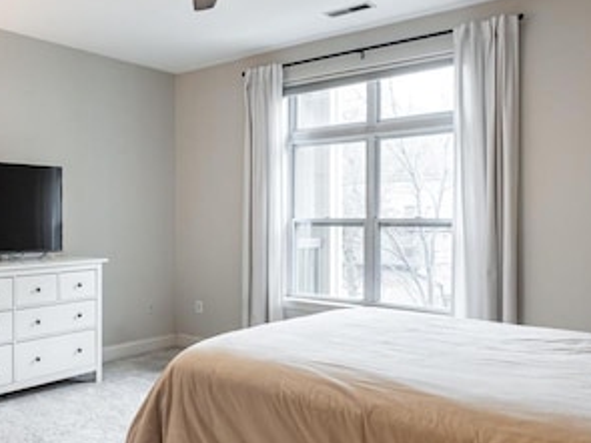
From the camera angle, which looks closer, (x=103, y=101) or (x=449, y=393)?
(x=449, y=393)

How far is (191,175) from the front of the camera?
17.5ft

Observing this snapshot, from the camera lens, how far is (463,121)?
4071 millimetres

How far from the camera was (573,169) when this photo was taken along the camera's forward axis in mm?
3856

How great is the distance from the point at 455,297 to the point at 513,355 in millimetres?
1792

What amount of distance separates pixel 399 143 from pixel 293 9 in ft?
4.13

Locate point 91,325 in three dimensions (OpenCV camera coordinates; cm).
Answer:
(-152, 77, 400)

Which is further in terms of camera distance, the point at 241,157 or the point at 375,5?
the point at 241,157

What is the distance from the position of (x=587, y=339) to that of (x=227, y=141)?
3327 millimetres

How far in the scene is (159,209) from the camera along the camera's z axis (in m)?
5.27

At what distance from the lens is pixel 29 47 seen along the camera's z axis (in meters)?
4.06

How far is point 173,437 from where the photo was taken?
1.96 m

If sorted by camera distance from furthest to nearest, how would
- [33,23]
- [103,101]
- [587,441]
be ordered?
[103,101] → [33,23] → [587,441]

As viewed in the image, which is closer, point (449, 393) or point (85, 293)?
point (449, 393)

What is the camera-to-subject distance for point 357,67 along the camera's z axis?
4.53m

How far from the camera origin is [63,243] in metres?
4.31

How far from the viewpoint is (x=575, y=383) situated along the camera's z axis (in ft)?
6.25

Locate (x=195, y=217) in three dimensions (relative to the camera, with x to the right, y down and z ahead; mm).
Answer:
(-972, -37, 5321)

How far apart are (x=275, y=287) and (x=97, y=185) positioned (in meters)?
1.73

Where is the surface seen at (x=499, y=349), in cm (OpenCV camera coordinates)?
(72, 48, 235)

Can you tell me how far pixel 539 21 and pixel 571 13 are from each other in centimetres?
16

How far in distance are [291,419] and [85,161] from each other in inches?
136

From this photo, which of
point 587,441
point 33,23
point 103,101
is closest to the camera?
point 587,441
